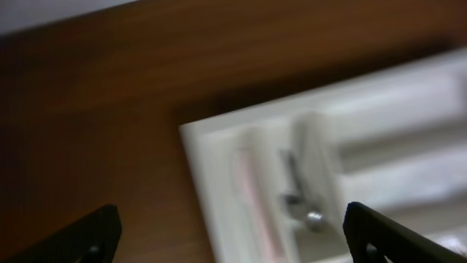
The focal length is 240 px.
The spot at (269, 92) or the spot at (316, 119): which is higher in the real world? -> The spot at (316, 119) is higher.
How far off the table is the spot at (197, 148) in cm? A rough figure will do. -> Its height is 5 centimeters.
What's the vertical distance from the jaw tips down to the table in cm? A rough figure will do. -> The tips are 27 centimeters up.
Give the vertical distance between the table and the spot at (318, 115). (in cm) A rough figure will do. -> Its height is 4 centimeters.
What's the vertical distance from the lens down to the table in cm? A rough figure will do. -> The camera is at 36 centimeters.
